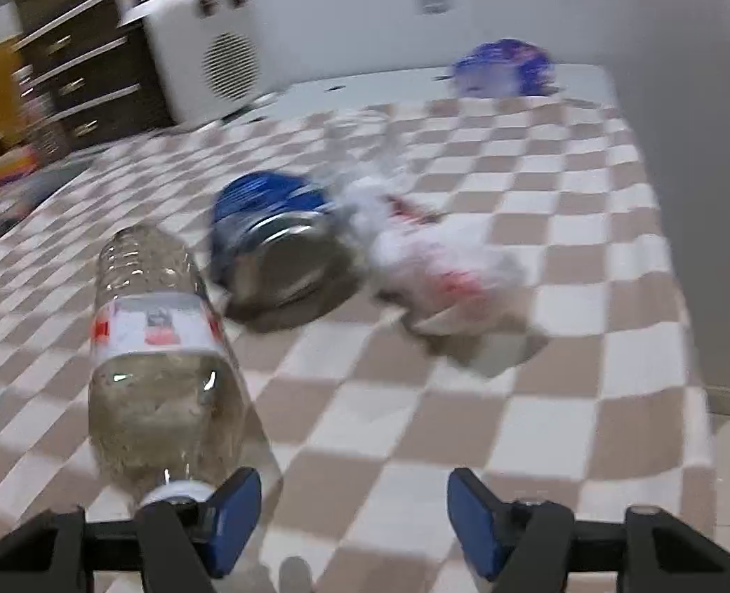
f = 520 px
The distance between the lens and the blue metal can @ (269, 241) is 10.6 inches.
Between the surface at (183, 74) and the surface at (553, 405), the one lying at greater depth is the surface at (183, 74).
The range from the camera to the crumpled white wrapper @ (445, 276) is 8.6 inches.
